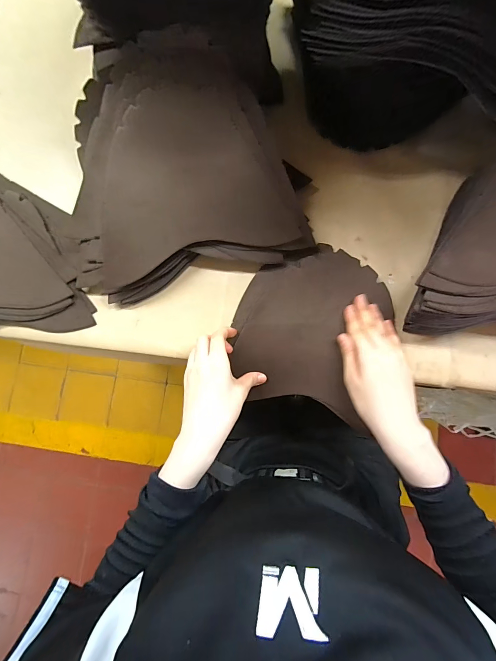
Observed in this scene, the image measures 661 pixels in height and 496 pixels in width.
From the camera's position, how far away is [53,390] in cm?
127.8

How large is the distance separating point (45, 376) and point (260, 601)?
133.7 centimetres

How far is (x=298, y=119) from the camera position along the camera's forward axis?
1.491 feet

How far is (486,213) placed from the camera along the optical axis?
0.33 meters

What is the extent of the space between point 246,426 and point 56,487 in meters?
1.07

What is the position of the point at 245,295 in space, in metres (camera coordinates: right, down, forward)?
(-0.004, -0.048, 0.426)

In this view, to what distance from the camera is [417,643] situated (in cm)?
18.9

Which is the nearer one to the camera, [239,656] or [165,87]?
[239,656]

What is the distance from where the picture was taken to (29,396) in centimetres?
123.3

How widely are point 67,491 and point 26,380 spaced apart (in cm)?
45.6

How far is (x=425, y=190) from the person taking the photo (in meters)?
0.42

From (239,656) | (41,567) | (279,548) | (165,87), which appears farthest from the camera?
(41,567)

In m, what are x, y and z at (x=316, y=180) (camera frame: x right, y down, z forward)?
(0.096, -0.212, 0.441)

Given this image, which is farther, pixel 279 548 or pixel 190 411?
pixel 190 411

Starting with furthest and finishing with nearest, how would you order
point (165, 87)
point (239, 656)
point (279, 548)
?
point (165, 87), point (279, 548), point (239, 656)

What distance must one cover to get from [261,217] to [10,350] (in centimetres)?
123.0

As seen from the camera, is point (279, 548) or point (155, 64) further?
point (155, 64)

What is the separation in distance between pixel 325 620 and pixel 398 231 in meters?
0.42

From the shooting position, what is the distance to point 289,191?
39.3 centimetres

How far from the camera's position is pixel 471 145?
416mm

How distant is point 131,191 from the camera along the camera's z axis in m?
0.39

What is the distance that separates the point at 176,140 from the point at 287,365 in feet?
1.04

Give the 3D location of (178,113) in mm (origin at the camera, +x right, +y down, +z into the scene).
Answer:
(-85, -266, 382)
